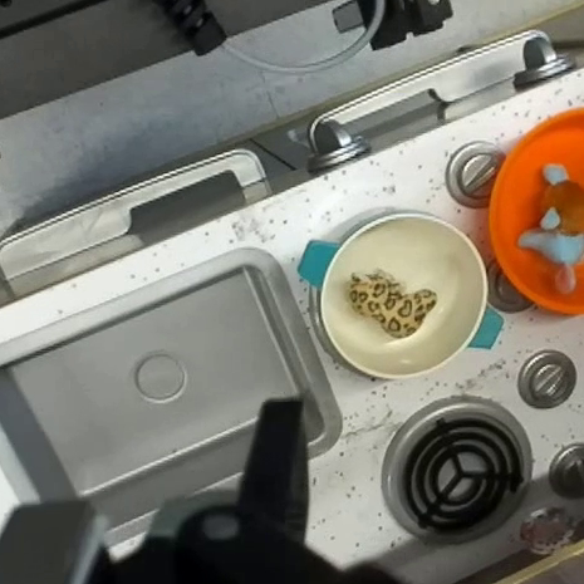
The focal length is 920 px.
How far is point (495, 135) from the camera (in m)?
0.730
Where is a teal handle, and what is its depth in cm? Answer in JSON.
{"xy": [319, 250], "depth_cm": 70.8}
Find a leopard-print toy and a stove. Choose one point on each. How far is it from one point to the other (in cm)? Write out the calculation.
Leopard-print toy: at (381, 300), depth ~ 71.4 cm
Stove: at (459, 457), depth ~ 81.0 cm
Difference across the image ~ 15.1 cm
Depth difference = 81.0 - 71.4 = 9.6 cm
Distance = sqrt(difference across the image**2 + depth difference**2) = sqrt(15.1**2 + 9.6**2) = 17.9 cm
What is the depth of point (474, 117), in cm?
72.5
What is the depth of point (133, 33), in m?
0.477
